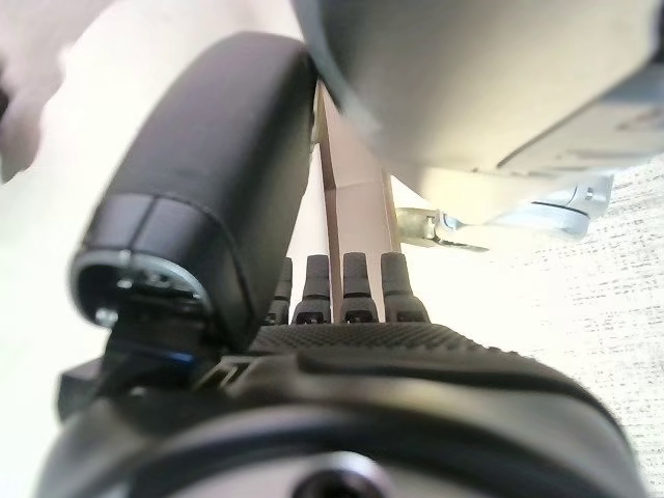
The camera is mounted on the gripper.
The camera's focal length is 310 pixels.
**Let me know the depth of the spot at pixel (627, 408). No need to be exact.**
Around 45 centimetres.

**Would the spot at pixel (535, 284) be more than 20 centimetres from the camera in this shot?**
Yep.

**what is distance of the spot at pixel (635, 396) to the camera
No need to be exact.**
Around 44 centimetres.

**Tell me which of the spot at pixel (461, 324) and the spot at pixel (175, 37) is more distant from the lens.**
The spot at pixel (461, 324).

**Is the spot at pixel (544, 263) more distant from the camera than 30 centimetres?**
Yep.

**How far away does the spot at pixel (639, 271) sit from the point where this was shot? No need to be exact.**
Around 44 centimetres.

